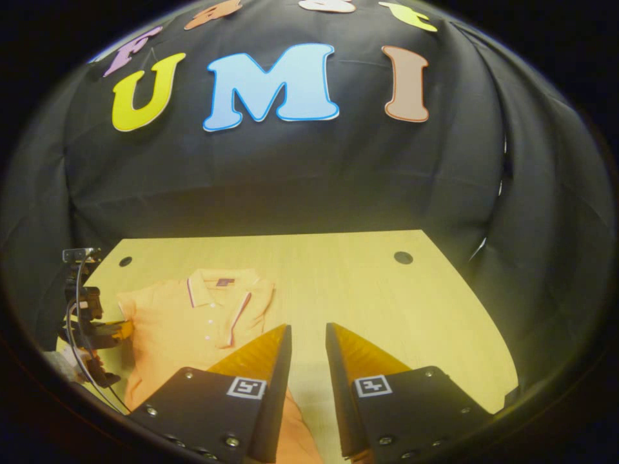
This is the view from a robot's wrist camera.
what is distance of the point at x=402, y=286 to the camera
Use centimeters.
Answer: 41.5 cm
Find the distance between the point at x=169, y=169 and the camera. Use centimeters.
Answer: 47.8 cm
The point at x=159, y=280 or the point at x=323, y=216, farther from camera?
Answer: the point at x=323, y=216
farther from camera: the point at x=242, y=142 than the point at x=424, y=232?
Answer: no
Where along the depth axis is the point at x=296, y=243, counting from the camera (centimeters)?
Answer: 57.5 cm
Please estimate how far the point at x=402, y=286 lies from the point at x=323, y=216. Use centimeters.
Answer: 30.8 cm
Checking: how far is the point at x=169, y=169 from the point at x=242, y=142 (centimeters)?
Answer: 24.2 cm
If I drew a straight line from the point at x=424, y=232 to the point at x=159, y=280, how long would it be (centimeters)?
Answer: 80.1 cm
